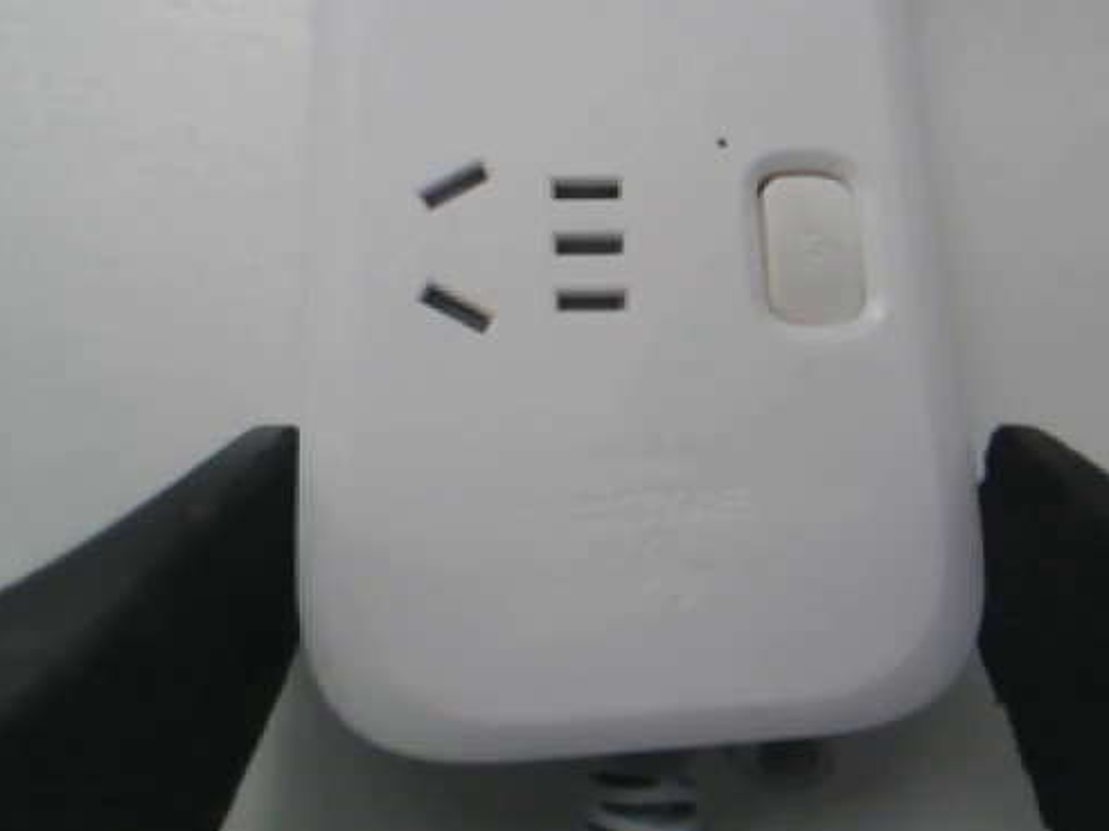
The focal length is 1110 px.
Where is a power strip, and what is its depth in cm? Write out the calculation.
Pixel: (639, 465)
Edge pixels: (314, 263), (934, 263)
Span in pixels = 934 - 314 = 620 px
Real span ~ 6.9 cm
Distance = focal length * real span / span in pixels = 1110 * 6.9 / 620 = 12.4 cm
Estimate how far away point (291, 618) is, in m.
0.12
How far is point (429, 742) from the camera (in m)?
0.10
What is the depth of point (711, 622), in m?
0.11
